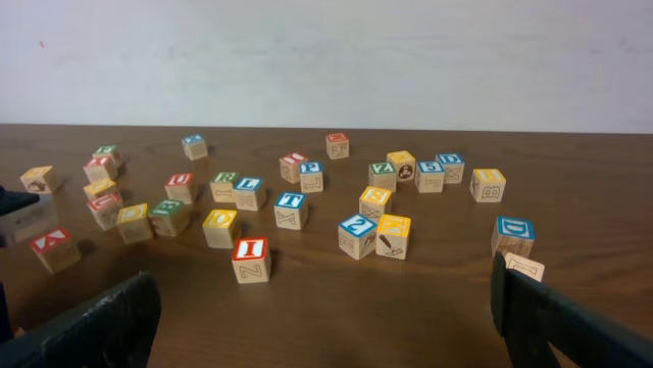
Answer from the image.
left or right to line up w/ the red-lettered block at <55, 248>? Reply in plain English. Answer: Going by the photo, left.
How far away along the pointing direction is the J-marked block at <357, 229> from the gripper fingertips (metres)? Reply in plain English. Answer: Around 0.203 m forward.
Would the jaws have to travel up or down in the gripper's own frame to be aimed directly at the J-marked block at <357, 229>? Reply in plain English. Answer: In the end effector's frame, the vertical direction toward the J-marked block at <357, 229> is down.
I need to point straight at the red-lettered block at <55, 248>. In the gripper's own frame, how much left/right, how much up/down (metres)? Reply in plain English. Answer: In the end effector's frame, pointing the fingers straight at the red-lettered block at <55, 248> calls for a shift of 0.270 m left and 0.126 m down.
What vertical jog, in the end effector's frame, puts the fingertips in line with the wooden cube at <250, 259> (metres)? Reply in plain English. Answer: In the end effector's frame, the vertical correction needed to align with the wooden cube at <250, 259> is 0.114 m down.
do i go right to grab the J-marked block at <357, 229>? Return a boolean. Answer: true
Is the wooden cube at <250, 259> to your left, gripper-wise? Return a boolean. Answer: true
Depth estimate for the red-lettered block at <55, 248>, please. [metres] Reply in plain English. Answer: The camera is 0.329 m from the red-lettered block at <55, 248>.
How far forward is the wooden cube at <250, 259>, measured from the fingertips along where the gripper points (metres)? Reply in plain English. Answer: About 0.169 m.
